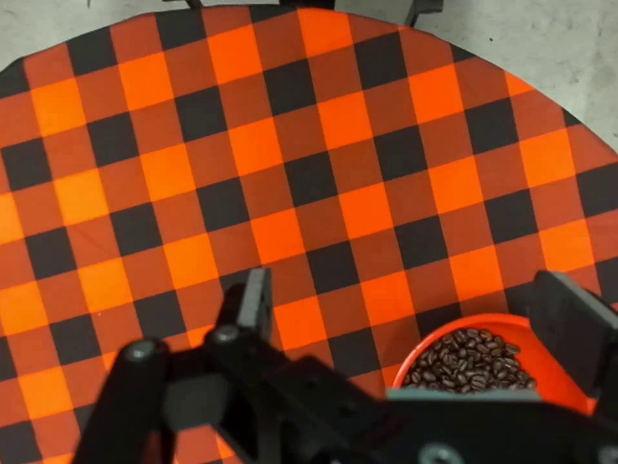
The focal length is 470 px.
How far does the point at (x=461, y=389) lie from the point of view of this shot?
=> Somewhere near 0.41 m.
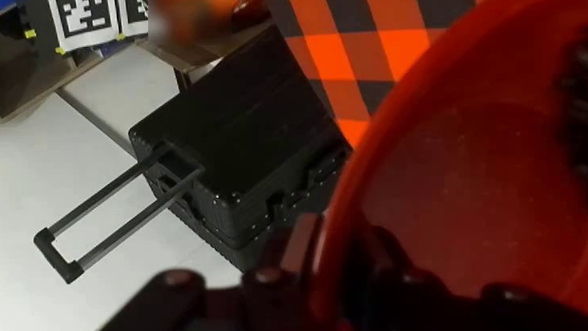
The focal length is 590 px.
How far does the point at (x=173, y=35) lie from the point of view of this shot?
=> Somewhere near 1.75 m.
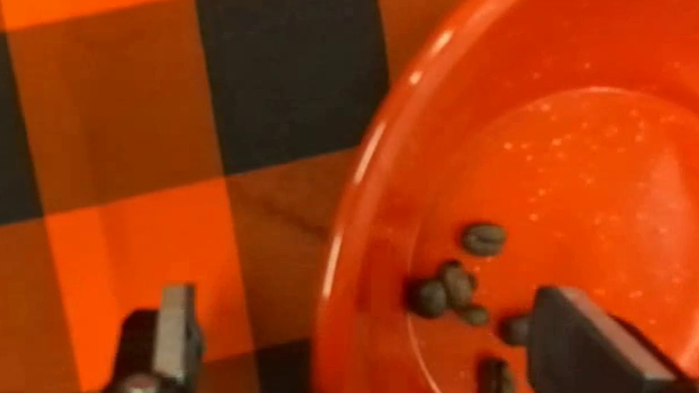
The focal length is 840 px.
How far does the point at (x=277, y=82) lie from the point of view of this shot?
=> Somewhere near 0.19 m.
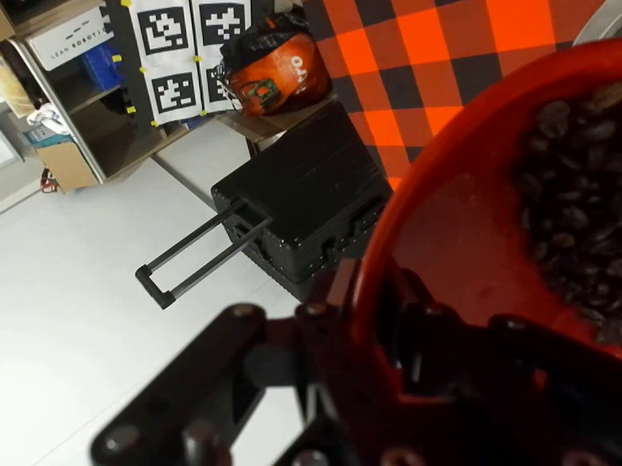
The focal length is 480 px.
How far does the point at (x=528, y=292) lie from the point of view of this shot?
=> Somewhere near 0.21 m.
